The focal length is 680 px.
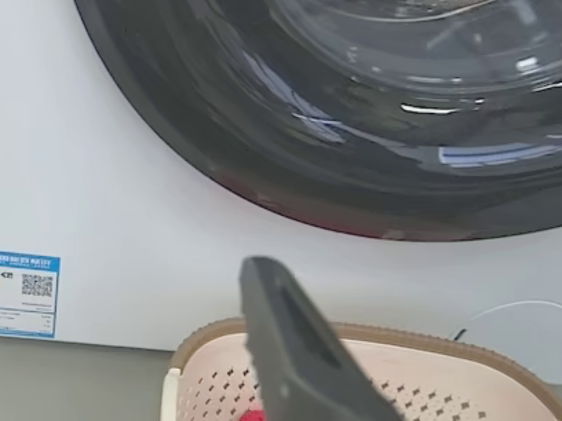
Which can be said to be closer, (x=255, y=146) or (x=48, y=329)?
(x=255, y=146)

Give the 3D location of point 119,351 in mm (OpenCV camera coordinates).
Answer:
(-156, 138, 640)

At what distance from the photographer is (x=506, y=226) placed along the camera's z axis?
1.664 ft

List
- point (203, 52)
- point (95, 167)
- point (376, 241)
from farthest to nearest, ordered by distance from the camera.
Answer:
point (376, 241) > point (95, 167) > point (203, 52)

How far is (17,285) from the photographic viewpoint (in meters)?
0.55

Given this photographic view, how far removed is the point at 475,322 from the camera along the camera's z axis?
647mm

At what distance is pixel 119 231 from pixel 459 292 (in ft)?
0.96

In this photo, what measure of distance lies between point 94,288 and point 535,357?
1.359ft

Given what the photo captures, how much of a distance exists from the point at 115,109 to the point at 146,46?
68 millimetres

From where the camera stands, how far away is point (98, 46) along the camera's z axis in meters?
0.39

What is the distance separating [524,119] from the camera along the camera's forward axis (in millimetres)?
473

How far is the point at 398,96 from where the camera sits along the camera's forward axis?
1.512ft

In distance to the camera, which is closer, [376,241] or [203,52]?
[203,52]

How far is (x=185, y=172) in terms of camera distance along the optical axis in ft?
1.60

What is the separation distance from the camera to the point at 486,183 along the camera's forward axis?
0.49 meters

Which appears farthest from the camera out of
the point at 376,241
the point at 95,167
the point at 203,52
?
the point at 376,241

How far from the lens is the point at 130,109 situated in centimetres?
44.4

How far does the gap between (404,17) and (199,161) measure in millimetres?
159

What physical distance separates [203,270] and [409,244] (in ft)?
0.54

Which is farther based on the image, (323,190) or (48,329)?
(48,329)

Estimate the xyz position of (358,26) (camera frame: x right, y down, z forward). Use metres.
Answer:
(0.047, -0.117, 0.444)

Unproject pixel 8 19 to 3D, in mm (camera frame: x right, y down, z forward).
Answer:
(-167, -119, 387)

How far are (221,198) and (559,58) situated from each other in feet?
0.78
